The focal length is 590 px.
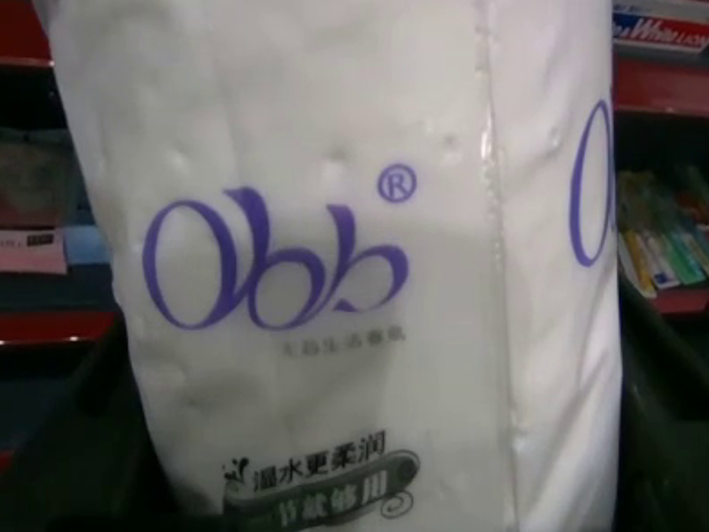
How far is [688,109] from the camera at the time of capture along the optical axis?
49.6 cm

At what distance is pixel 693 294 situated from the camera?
36.95 inches

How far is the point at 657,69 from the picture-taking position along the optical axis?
0.483 metres

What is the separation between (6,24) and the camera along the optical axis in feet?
1.063

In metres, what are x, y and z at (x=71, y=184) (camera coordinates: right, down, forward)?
(-0.352, -0.100, 0.708)

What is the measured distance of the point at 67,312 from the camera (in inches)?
26.52

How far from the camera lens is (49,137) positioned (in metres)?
0.739

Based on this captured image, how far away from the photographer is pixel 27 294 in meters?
0.664

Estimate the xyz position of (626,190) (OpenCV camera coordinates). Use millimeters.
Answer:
(447, -125, 983)

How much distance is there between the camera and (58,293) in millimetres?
674

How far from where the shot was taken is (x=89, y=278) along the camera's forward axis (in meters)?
0.689
